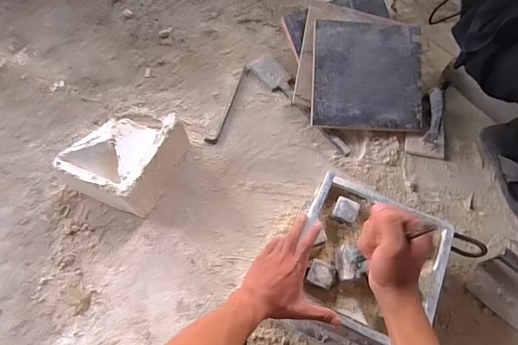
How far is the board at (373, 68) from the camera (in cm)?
75.7
